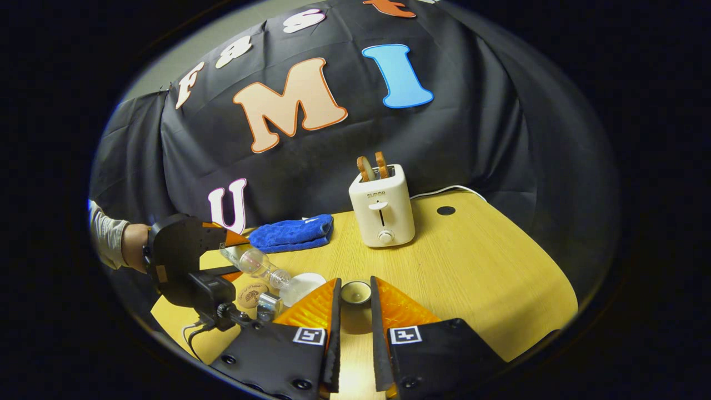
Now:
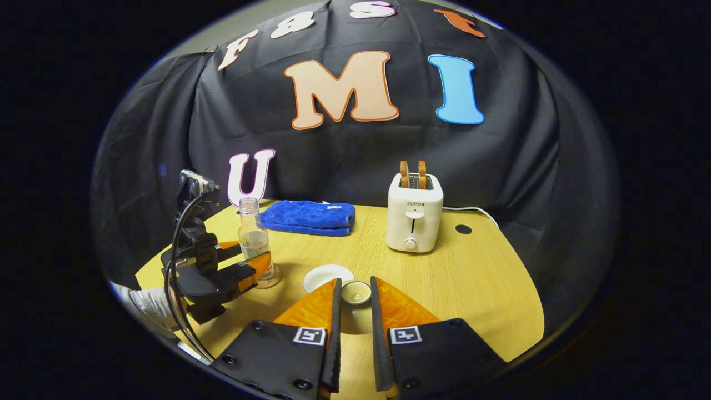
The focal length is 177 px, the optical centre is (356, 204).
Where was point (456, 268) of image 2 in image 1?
[444, 252]
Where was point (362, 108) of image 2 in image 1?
[311, 117]
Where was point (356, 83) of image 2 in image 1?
[300, 95]
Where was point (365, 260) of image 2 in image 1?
[346, 264]
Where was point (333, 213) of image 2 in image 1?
[310, 225]
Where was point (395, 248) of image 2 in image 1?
[372, 245]
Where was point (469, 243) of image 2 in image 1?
[455, 223]
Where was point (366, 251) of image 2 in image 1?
[346, 255]
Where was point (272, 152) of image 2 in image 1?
[243, 181]
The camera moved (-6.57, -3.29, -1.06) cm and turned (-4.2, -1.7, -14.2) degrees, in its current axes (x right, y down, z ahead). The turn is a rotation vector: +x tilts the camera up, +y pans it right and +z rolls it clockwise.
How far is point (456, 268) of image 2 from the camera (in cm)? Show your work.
In image 1: (444, 252)
Lens distortion: too large to triangulate
Estimated depth ~ 33.1 cm
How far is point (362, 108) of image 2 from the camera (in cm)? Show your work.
In image 1: (311, 117)
Lens distortion: too large to triangulate
Estimated depth ~ 50.8 cm
